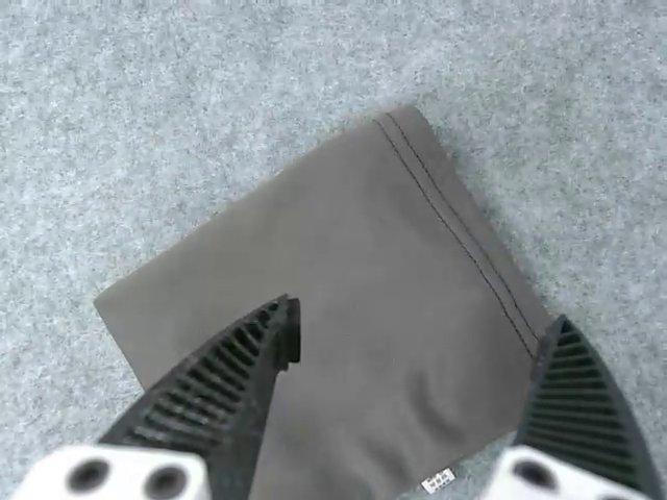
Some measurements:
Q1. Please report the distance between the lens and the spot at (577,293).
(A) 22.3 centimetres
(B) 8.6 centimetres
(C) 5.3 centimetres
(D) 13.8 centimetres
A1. A

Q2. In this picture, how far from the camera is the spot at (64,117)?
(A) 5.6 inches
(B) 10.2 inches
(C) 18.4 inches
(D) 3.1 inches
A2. B

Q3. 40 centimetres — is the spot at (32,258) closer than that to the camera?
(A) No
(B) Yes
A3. B

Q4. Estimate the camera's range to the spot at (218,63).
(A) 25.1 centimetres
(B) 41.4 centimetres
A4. A

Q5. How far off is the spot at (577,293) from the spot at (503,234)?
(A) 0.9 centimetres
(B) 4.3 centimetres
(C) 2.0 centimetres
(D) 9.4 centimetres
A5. B

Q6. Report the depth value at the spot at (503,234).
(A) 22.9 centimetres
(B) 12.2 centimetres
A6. A

